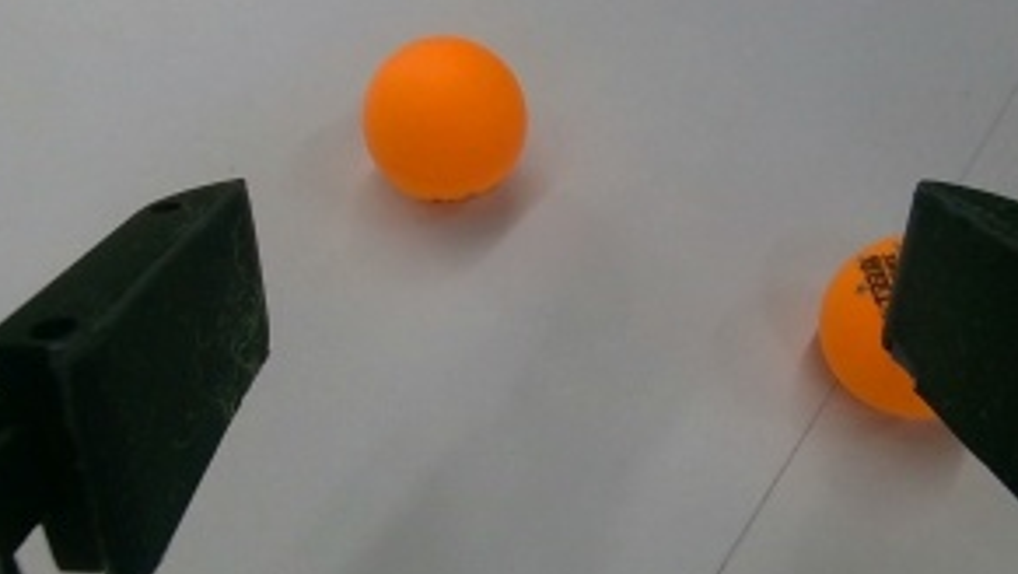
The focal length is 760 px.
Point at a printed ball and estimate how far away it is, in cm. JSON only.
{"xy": [858, 344], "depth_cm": 15.7}
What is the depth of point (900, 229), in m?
0.208
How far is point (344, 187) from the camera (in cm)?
19.7
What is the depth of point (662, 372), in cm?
17.7
